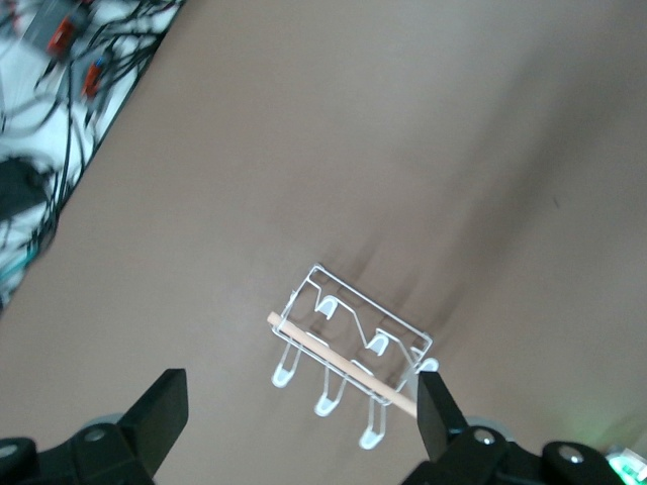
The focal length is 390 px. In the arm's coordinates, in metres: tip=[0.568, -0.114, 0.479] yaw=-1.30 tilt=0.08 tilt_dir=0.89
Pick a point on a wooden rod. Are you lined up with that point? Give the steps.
Wooden rod: at (288, 327)
Spot straight below the gripper: (335, 278)
Error right in the image ≈ -0.052 m
Error up in the image ≈ -0.042 m
Image right, in the arm's axes = (cos(yaw), sin(yaw)) = (cos(-1.30), sin(-1.30)) = (0.267, -0.964)
Image up, in the arm's axes = (-sin(yaw), cos(yaw)) = (0.964, 0.267)
Move = error right * image right + error up * image up = -0.052 * (0.267, -0.964) + (-0.042) * (0.964, 0.267) = (-0.054, 0.039) m
Goal = tip + move = (0.568, -0.114) + (-0.054, 0.039) = (0.514, -0.075) m
Length of the move = sqrt((-0.054)^2 + 0.039^2) = 0.067 m
Lined up (within 0.02 m)? 0.067 >= 0.02, so no
